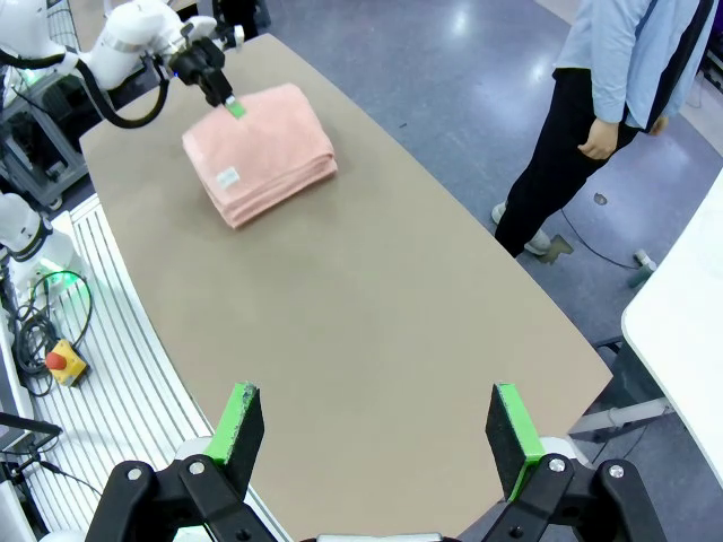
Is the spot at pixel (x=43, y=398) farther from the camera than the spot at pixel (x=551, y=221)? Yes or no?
no

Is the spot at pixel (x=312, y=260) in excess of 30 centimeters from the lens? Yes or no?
yes

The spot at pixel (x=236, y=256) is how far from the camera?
71.2 centimeters

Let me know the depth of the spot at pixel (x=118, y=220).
74.2 centimeters

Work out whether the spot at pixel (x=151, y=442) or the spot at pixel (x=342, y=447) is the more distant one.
the spot at pixel (x=151, y=442)

